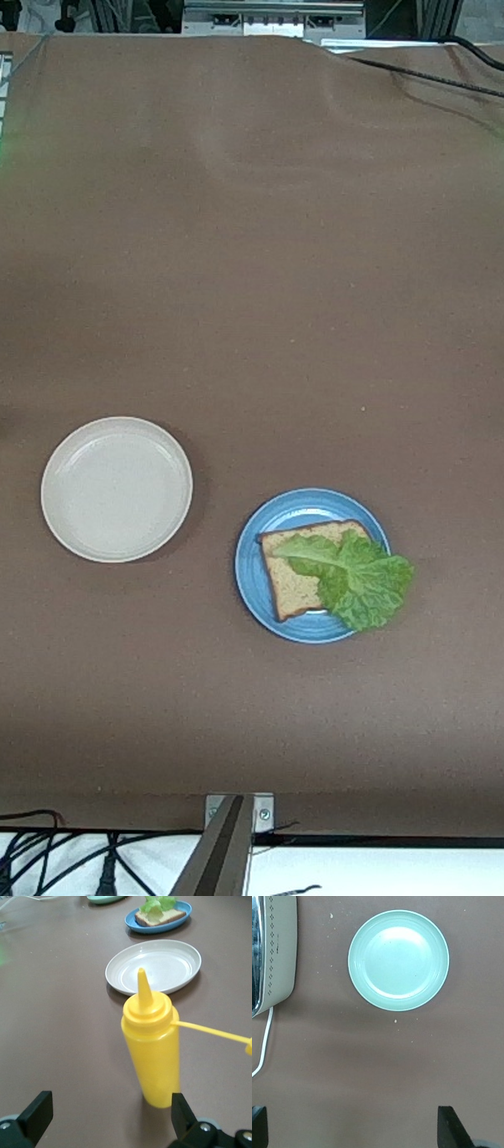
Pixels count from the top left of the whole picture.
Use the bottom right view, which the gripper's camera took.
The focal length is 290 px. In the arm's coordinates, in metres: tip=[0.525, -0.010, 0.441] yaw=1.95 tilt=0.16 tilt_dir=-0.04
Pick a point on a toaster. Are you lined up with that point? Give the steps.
Toaster: pixel (274, 933)
Going straight down, the gripper lands at: (380, 984)
Gap right in the picture: about -0.163 m
Gap up in the picture: about 0.105 m
Picture right, in the arm's axes = (cos(yaw), sin(yaw)) = (cos(1.95), sin(1.95)) = (-0.370, 0.929)
Picture up, in the arm's axes = (-sin(yaw), cos(yaw)) = (-0.929, -0.370)
Move = gap right * picture right + gap up * picture up = -0.163 * (-0.370, 0.929) + 0.105 * (-0.929, -0.370) = (-0.037, -0.190) m
Target = tip + move = (0.525, -0.010) + (-0.037, -0.190) = (0.488, -0.200) m
Length of the move = sqrt((-0.037)^2 + (-0.190)^2) = 0.194 m
Lined up (within 0.02 m)? 0.194 >= 0.02, so no
